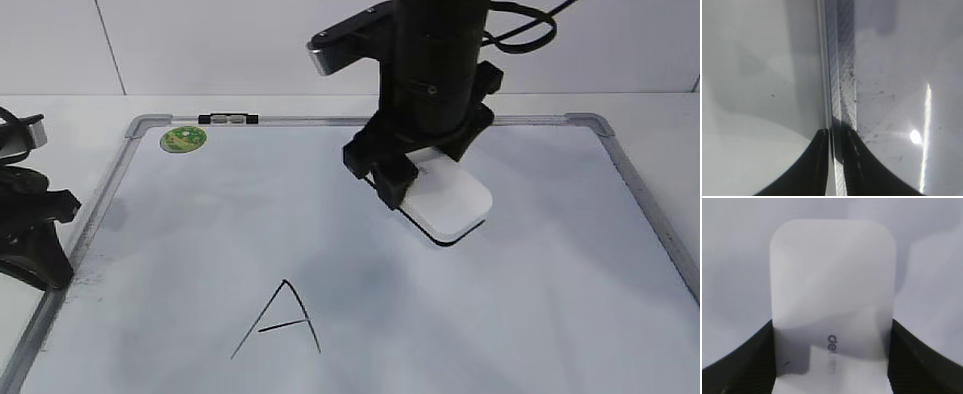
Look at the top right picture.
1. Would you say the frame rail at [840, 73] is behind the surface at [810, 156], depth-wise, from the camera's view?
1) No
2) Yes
2)
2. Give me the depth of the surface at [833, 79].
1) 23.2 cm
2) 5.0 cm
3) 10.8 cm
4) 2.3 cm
3)
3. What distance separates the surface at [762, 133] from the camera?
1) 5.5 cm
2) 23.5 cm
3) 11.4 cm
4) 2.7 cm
3)
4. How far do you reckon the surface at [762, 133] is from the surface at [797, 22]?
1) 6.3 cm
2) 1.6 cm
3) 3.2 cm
1)
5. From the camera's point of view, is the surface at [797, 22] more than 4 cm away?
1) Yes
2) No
1)
